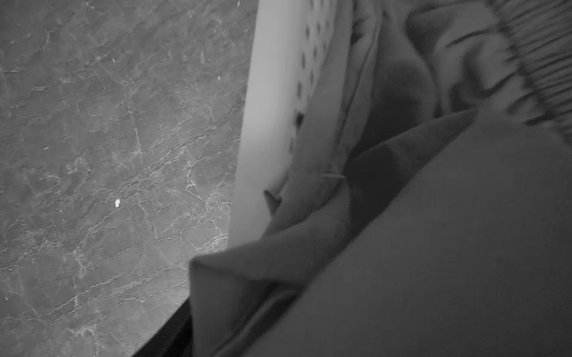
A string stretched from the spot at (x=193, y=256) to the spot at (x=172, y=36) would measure 19.0 cm.
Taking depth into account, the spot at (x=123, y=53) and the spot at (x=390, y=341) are 27.7 cm apart.
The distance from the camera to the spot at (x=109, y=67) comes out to 19.6 cm.
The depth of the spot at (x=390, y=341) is 6.0 cm.
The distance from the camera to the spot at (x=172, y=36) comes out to 18.5 cm.
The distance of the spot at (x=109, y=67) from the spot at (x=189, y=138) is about 10.7 cm.
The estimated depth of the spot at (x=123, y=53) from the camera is 19.4 cm.
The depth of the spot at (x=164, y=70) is 18.7 cm.
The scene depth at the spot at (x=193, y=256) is 18.4 cm.
